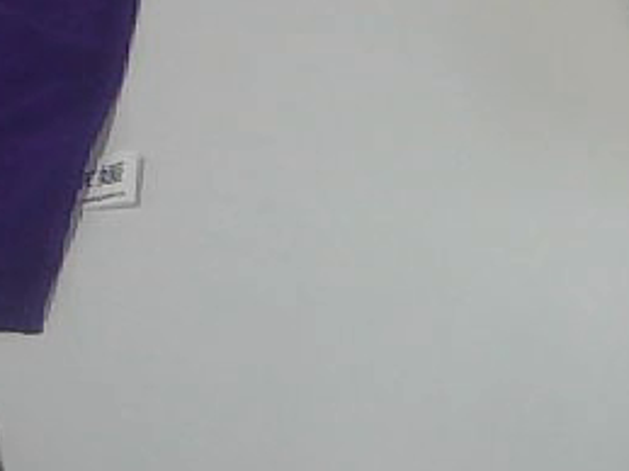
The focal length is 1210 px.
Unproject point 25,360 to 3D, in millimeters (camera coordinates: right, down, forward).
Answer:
(-92, 40, 399)

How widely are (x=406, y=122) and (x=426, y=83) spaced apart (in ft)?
0.073

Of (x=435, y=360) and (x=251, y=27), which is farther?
(x=251, y=27)

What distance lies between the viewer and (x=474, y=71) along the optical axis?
0.475 metres

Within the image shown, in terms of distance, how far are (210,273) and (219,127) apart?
0.221 feet

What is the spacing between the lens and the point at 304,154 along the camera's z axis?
1.477 ft

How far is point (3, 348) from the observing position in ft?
1.321

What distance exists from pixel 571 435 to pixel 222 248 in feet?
0.442

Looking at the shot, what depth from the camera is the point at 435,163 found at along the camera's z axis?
17.58 inches

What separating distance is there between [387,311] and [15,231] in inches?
5.23

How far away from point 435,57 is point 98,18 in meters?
0.137

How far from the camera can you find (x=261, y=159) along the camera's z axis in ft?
1.473

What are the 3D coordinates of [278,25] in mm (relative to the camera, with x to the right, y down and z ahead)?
(-15, -86, 493)

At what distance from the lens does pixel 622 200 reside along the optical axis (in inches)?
17.09

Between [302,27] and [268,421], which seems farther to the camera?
[302,27]

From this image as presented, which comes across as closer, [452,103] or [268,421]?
[268,421]

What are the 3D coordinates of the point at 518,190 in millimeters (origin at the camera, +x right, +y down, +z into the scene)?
(74, -16, 438)

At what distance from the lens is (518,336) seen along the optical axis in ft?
1.314

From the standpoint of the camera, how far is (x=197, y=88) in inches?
18.58

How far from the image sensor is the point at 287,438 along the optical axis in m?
0.380

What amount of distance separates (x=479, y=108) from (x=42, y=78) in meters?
0.169
